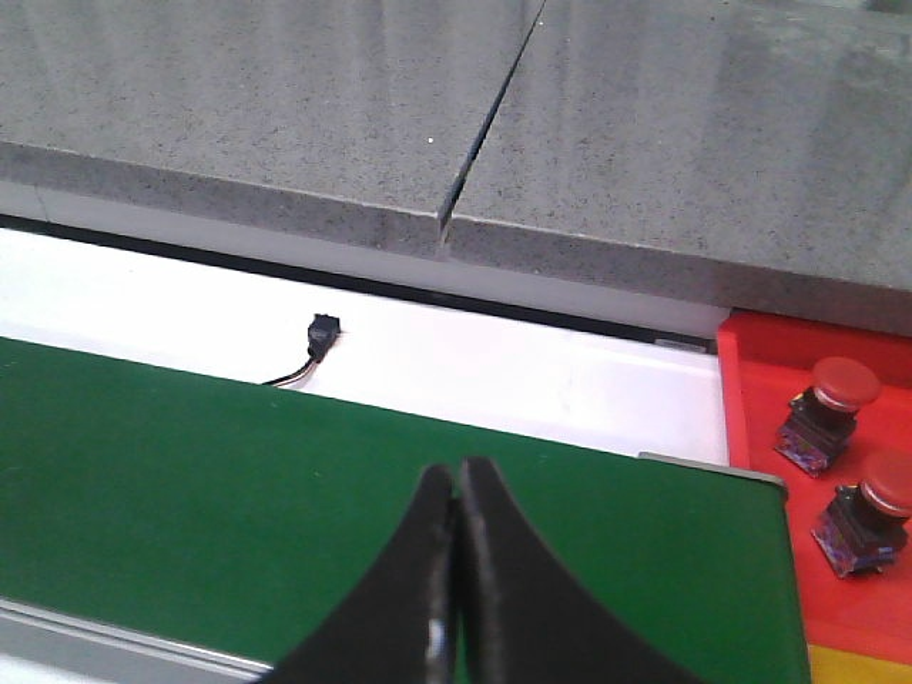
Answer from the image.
**Question:** To bring the red button at pixel <847, 381> within the gripper's grasp, should the gripper travel toward the camera image's left side?
**Answer:** no

**Question:** To centre the red button at pixel <847, 381>, which direction would be productive to pan, right or left?
**Answer:** right

